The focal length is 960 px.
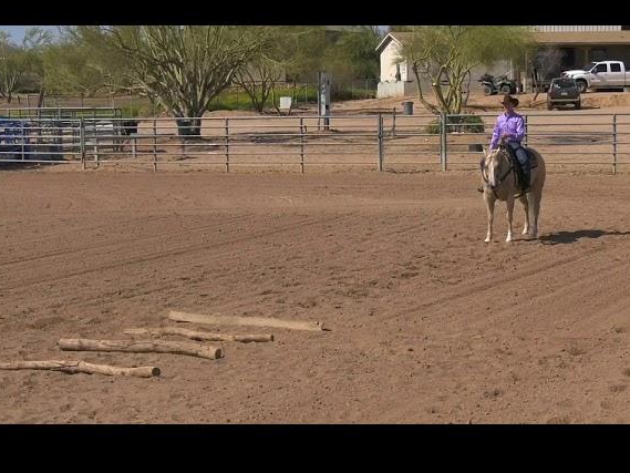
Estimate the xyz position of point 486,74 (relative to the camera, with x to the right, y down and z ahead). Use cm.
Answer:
(913, -860, 5105)

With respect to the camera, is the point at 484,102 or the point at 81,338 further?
the point at 484,102

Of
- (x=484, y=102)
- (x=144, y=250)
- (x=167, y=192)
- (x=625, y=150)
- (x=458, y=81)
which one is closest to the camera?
(x=144, y=250)

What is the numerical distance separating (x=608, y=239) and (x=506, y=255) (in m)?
1.74

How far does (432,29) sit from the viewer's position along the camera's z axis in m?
35.9

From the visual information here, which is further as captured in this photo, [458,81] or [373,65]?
[373,65]

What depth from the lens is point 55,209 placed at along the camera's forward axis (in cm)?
1703

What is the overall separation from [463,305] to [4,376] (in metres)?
4.46

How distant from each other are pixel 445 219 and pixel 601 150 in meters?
11.1

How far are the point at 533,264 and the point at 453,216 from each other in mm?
3630

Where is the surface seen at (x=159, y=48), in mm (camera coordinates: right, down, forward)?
(-5232, -6354, 32516)

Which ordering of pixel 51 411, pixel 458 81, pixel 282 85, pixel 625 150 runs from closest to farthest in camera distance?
pixel 51 411 < pixel 625 150 < pixel 458 81 < pixel 282 85

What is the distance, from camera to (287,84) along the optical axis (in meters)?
62.5

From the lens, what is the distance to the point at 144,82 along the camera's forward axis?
1354 inches

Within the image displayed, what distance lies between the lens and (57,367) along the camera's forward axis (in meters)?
7.77

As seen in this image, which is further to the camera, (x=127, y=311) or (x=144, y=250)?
(x=144, y=250)

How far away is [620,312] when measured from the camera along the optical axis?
9.20m

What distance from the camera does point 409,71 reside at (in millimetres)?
56112

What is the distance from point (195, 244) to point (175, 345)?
16.9 ft

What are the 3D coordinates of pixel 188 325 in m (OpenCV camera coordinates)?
(-1.20, 0.84, 9.22)

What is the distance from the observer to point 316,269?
37.6ft

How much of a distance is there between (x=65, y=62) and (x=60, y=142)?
41.3ft

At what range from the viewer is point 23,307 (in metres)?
10.0
